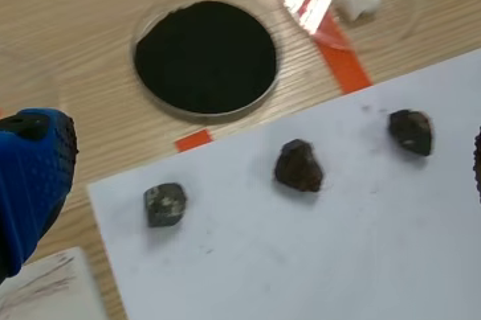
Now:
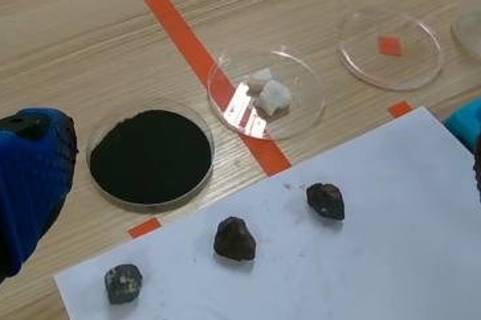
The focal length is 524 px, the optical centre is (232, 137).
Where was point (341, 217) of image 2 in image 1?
[427, 152]
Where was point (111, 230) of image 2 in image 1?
[155, 140]
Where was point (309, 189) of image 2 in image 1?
[393, 116]
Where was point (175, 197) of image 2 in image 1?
[231, 109]
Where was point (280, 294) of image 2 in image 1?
[345, 235]
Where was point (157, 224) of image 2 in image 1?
[208, 137]
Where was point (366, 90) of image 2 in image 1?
[472, 0]
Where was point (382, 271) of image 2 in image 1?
[469, 222]
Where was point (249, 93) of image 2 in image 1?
out of view
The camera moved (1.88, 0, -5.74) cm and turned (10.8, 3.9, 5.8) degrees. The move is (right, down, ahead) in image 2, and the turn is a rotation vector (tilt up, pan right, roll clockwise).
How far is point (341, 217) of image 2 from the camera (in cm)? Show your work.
Match in image 1: (427, 152)
Lens distortion: small
Without the rotation = (427, 152) rotated by (-10.8, -3.9, -5.8) degrees = (396, 233)
Disparity in x = 396 - 341 = 55 px
Pixels from centre = 396 - 232 = 164 px
Depth = (focal length · move right - pixels from centre · move ahead) / disparity = (524 · 1.88 - 164 · (-5.74)) / 55 = (985.12 - (-941.36)) / 55 = 1926.48 / 55 = 35.0 cm
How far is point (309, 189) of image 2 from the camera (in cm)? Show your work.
Match in image 1: (393, 116)
Lens distortion: small
Without the rotation = (393, 116) rotated by (-10.8, -3.9, -5.8) degrees = (358, 200)
Disparity in x = 358 - 309 = 49 px
Pixels from centre = 358 - 232 = 126 px
Depth = (focal length · move right - pixels from centre · move ahead) / disparity = (524 · 1.88 - 126 · (-5.74)) / 49 = (985.12 - (-723.24)) / 49 = 1708.36 / 49 = 34.9 cm
